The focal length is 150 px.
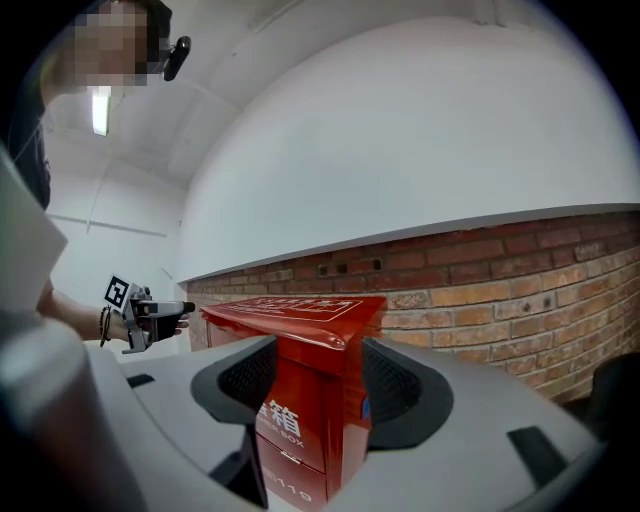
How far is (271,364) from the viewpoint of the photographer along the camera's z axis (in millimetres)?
81

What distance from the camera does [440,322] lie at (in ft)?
1.107

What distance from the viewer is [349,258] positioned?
0.513m

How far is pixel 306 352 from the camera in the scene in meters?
0.105

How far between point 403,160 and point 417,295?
365 millimetres

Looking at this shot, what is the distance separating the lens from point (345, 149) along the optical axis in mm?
404

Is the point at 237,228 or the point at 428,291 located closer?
the point at 428,291

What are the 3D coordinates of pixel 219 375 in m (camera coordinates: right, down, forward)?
(-0.039, 0.045, 0.043)

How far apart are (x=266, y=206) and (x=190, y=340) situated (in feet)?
7.931

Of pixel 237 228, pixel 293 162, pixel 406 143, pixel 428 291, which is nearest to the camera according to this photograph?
pixel 406 143

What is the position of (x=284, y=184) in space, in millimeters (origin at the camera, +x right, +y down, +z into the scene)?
(-136, -278, 537)

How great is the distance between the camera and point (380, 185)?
339mm

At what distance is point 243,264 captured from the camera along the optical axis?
0.637 meters

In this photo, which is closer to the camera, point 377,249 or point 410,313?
point 410,313

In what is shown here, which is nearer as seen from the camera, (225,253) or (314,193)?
(314,193)

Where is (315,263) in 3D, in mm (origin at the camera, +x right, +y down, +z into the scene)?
(-18, 24, 591)

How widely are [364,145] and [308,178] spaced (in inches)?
8.05

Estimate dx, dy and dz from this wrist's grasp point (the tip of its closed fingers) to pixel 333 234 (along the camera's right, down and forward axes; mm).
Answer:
(43, -114, 291)

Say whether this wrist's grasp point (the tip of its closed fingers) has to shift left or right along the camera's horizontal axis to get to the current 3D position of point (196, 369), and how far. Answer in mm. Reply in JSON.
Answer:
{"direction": "left", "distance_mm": 42}

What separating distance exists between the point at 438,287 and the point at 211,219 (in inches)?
53.54

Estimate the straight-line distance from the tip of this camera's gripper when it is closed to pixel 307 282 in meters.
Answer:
0.501

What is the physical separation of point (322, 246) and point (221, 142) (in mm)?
1908

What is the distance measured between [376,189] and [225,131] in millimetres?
2101

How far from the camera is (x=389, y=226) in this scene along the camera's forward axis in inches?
12.61

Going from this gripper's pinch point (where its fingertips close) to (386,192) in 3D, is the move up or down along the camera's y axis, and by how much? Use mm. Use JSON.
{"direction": "up", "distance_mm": 209}

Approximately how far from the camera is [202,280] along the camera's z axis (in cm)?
137.7

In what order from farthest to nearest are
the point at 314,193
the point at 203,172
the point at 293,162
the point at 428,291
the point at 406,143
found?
the point at 203,172, the point at 293,162, the point at 314,193, the point at 428,291, the point at 406,143
